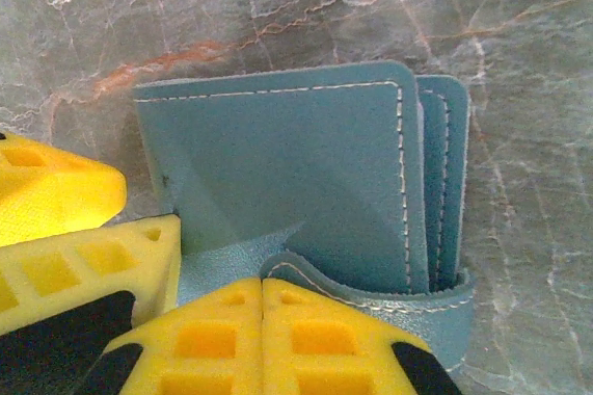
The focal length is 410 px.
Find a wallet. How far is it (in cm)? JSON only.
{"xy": [315, 178], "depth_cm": 8.4}
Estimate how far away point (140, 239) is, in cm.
9.3
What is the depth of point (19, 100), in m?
0.154
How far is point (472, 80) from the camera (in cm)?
8.1
